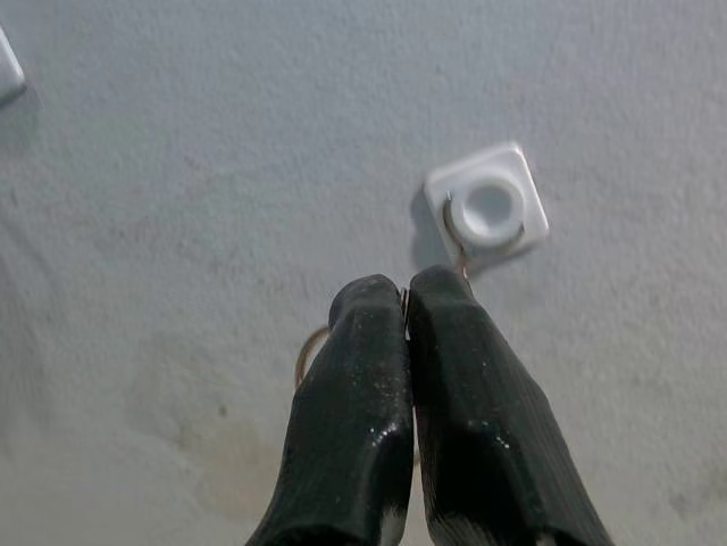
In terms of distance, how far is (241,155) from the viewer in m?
0.218

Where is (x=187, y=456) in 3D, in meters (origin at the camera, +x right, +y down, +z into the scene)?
(-0.094, 0.102, 0.246)

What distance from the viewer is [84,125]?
0.225 m

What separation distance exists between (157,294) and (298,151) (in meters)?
0.103

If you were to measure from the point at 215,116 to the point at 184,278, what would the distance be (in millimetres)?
80

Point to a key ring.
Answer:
(304, 352)

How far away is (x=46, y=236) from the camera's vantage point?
9.35 inches

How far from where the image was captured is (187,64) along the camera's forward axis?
214 mm

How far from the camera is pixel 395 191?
0.685ft

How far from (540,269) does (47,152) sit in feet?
0.805

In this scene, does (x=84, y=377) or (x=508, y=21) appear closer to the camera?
(x=508, y=21)

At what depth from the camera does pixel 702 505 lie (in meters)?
0.211

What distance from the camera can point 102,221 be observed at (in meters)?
0.232

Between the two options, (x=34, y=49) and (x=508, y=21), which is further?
(x=34, y=49)

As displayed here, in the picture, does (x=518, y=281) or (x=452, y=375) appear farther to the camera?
(x=518, y=281)

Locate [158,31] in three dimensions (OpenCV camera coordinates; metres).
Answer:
(-0.095, -0.110, 0.214)

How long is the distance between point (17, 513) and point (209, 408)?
0.139m

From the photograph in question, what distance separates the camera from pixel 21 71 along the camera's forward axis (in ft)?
0.729
